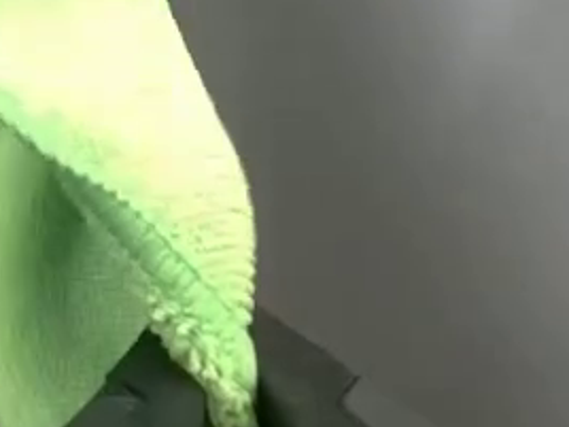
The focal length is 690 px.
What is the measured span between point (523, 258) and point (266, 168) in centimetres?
10.6

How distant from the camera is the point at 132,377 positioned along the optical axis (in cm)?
7.4

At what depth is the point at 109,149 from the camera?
0.10 metres

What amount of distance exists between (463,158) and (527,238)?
4.3cm

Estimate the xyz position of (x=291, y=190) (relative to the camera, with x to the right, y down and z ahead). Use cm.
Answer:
(0.2, -0.9, 26.7)

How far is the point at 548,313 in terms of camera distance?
277 mm

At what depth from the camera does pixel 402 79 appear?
1.104 ft

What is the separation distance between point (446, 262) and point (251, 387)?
8.14 inches

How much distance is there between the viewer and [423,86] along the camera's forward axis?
33.9 centimetres

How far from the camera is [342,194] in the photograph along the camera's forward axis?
0.28 metres

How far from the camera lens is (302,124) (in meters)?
0.29

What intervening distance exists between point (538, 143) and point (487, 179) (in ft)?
0.14

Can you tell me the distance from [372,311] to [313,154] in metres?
0.07

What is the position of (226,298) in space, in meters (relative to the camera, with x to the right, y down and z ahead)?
(-0.008, 0.012, 0.096)

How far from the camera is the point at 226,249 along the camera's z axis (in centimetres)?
10.2

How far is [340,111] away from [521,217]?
84mm

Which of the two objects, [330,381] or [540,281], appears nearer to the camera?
[330,381]

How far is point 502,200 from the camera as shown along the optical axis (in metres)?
0.31

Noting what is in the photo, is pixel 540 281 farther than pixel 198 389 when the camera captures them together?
Yes

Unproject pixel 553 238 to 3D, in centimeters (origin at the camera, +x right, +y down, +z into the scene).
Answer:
(10.4, 1.0, 30.2)
